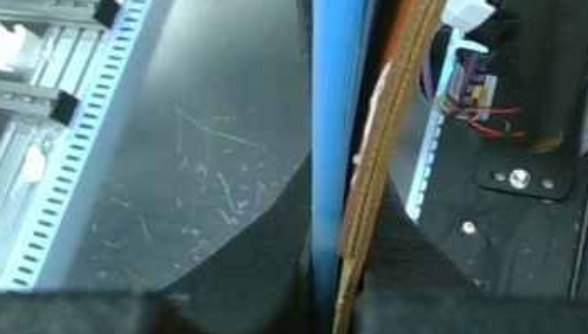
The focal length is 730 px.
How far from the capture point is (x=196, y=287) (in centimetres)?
8.1

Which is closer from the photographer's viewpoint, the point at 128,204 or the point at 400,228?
the point at 400,228

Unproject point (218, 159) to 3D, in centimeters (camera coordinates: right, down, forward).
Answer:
(-6.4, -0.8, 65.0)

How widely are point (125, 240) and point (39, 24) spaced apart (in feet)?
0.99

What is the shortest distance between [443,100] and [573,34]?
1.456ft

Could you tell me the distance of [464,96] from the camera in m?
0.55

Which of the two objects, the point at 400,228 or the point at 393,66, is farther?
the point at 400,228

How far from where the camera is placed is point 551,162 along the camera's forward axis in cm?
50.1

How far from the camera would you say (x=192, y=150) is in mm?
666

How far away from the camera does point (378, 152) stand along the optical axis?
82 millimetres

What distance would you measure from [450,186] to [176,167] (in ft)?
0.84

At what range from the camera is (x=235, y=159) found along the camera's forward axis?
640mm

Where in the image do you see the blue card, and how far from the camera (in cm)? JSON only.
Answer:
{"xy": [341, 9], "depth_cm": 8.1}

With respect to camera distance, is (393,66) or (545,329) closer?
(545,329)

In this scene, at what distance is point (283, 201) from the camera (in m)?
0.12

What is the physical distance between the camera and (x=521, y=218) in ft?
1.66

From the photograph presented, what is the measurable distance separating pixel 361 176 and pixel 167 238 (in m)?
0.58

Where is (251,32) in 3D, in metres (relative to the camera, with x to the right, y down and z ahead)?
(-0.038, -0.126, 0.678)
